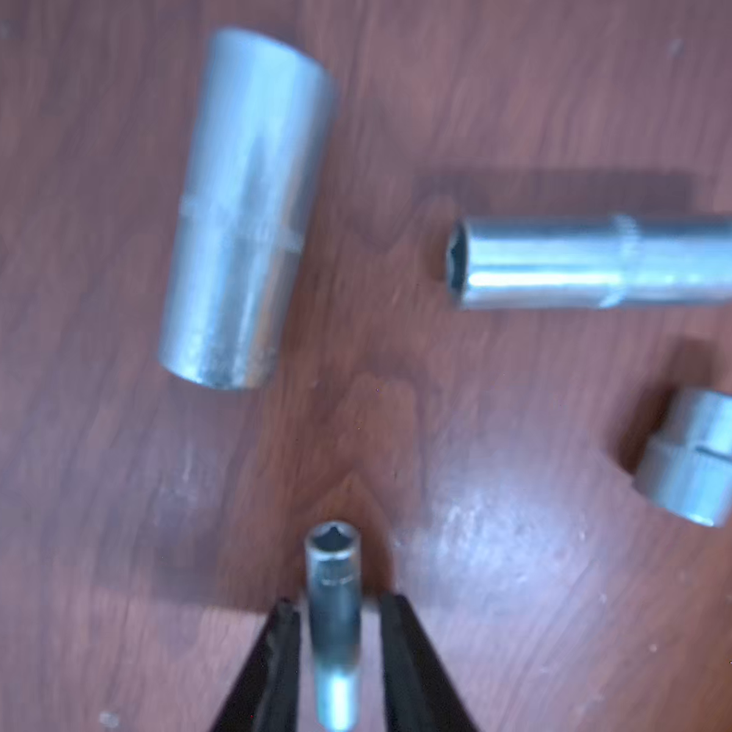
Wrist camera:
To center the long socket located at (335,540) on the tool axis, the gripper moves 0.2 cm to the left and 1.8 cm up.
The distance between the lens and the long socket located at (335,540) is 8.9 cm.
